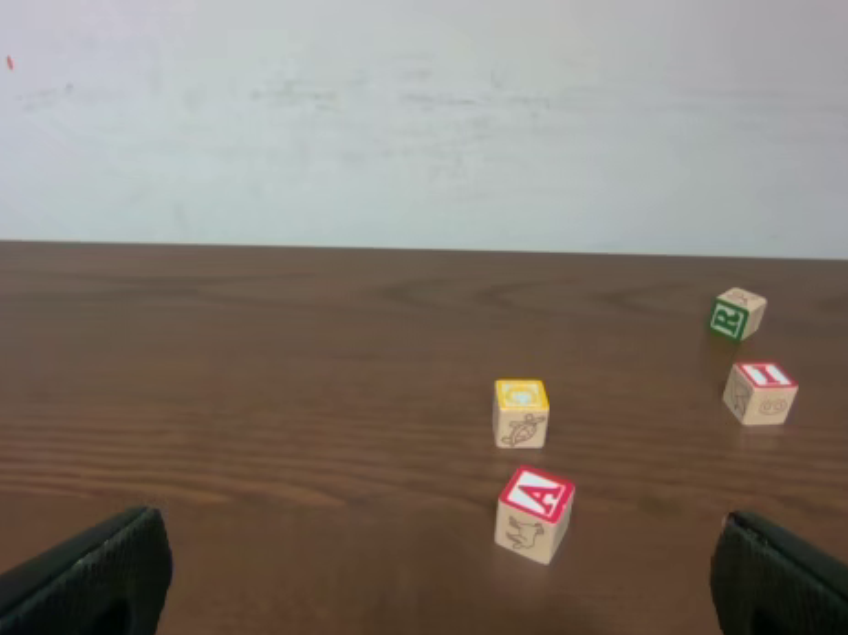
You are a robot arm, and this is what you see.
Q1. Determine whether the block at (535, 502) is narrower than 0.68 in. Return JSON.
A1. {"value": false}

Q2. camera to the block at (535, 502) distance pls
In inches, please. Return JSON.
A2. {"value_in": 11.3}

